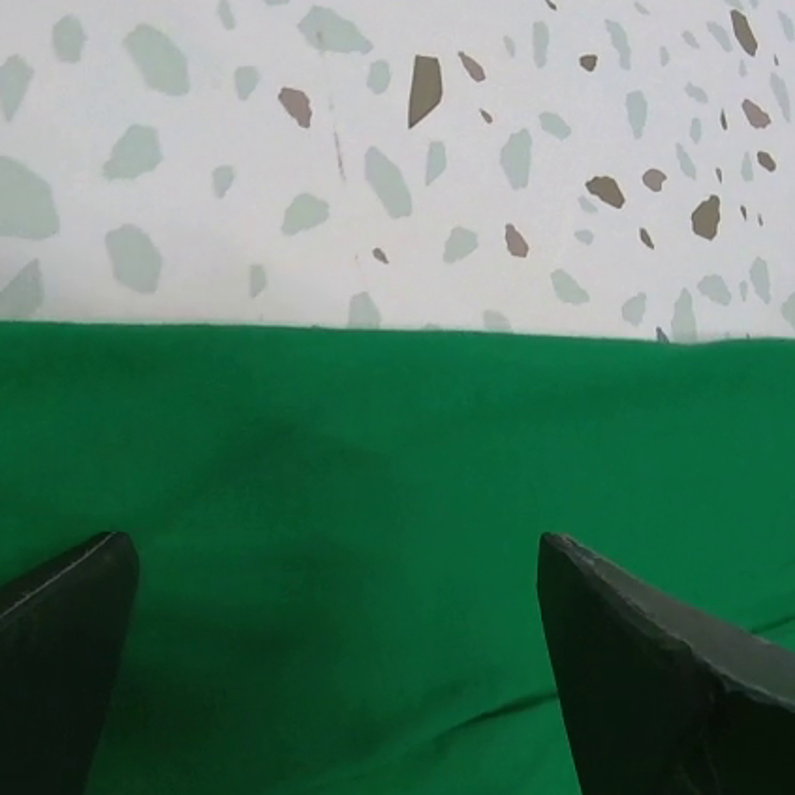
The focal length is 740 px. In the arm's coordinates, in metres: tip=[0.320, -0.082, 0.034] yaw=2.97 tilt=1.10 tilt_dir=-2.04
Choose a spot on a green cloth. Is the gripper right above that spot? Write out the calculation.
Green cloth: at (337, 500)
Going straight down, the gripper lands at: (294, 554)
Gap right in the picture ≈ 0.010 m
Gap up in the picture ≈ 0.013 m
Picture right, in the arm's axes = (cos(yaw), sin(yaw)) = (cos(2.97), sin(2.97)) = (-0.985, 0.171)
Picture up, in the arm's axes = (-sin(yaw), cos(yaw)) = (-0.171, -0.985)
Move = gap right × picture right + gap up × picture up = 0.010 × (-0.985, 0.171) + 0.013 × (-0.171, -0.985) = (-0.012, -0.011) m
Target = tip + move = (0.320, -0.082) + (-0.012, -0.011) = (0.308, -0.093) m
Length of the move = √((-0.012)² + (-0.011)²) = 0.016 m
Lined up (within 0.02 m)? 0.016 < 0.02, so yes
